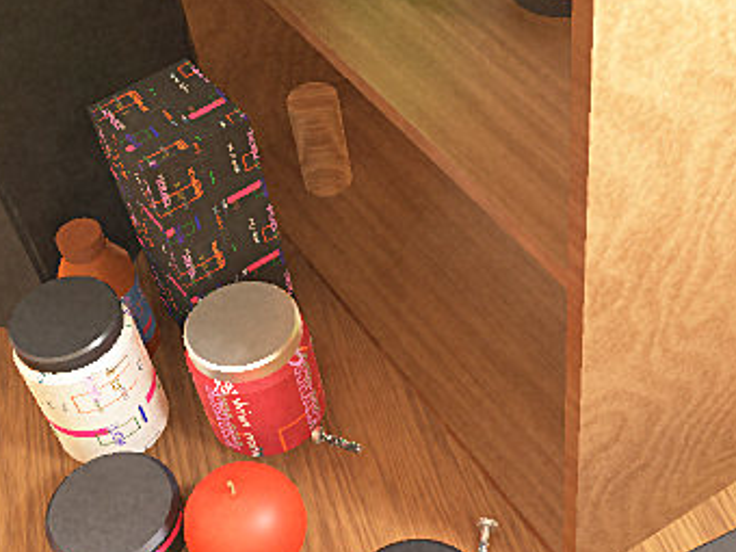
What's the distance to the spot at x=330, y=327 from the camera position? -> 82.1 centimeters
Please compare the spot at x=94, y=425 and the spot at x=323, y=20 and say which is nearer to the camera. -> the spot at x=323, y=20
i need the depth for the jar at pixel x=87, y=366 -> 69.2 centimeters
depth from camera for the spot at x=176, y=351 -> 82.3 centimeters
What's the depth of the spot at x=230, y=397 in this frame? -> 69.9 centimeters
